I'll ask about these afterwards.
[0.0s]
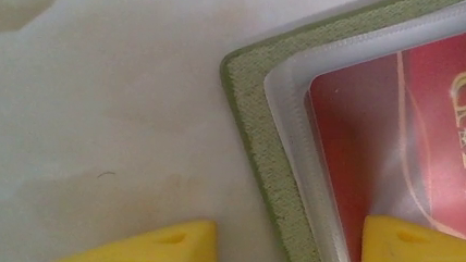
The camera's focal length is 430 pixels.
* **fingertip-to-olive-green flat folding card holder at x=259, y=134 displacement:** 0.007 m to the left / 0.021 m up / 0.007 m forward
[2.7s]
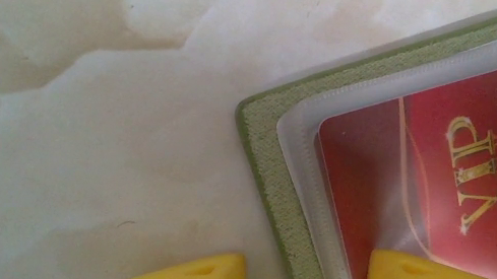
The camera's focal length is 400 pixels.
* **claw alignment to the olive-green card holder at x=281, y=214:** 0.006 m to the left / 0.012 m up
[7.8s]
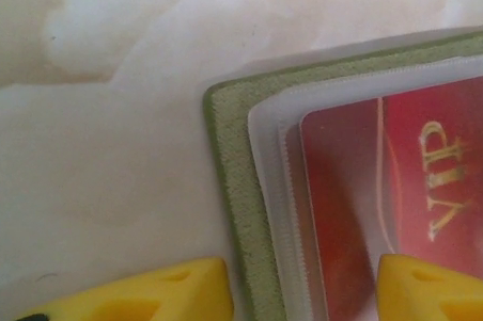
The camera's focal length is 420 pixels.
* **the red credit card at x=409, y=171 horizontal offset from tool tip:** 0.027 m to the right
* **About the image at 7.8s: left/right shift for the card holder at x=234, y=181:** 0.014 m to the left
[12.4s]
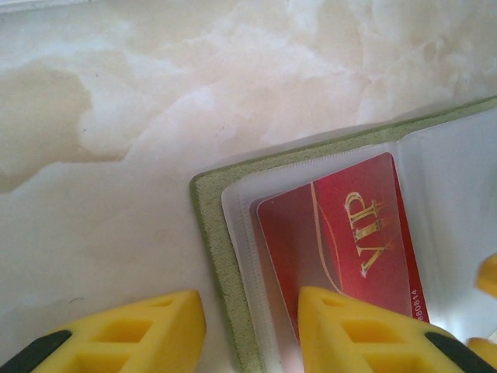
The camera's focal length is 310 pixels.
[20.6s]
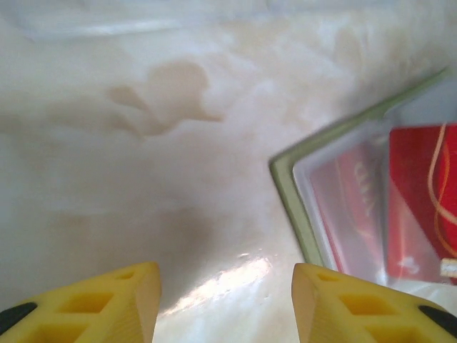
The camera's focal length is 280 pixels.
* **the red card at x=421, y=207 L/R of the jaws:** Right
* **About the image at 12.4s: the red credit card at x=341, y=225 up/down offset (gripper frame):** 0.017 m up
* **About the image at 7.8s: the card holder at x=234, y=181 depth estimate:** 0.091 m
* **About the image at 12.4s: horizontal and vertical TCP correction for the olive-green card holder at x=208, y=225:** 0.011 m to the left / 0.022 m up
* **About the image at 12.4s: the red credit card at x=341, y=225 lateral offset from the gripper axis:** 0.031 m to the right
